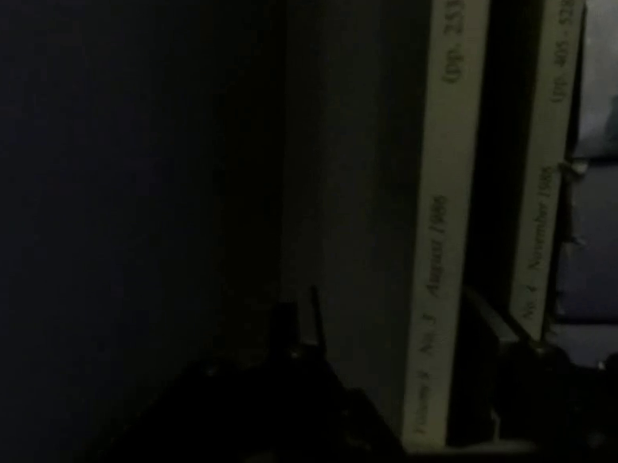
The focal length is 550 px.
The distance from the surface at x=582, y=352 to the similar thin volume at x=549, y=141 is 6.0 centimetres.
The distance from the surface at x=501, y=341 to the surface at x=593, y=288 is 3.6 centimetres.
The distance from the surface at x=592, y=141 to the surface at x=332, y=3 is 18.6 centimetres.
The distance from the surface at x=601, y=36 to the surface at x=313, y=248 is 20.4 centimetres.
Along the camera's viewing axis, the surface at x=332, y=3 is 29.0 centimetres out.
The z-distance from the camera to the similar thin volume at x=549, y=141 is 14.4 centimetres.
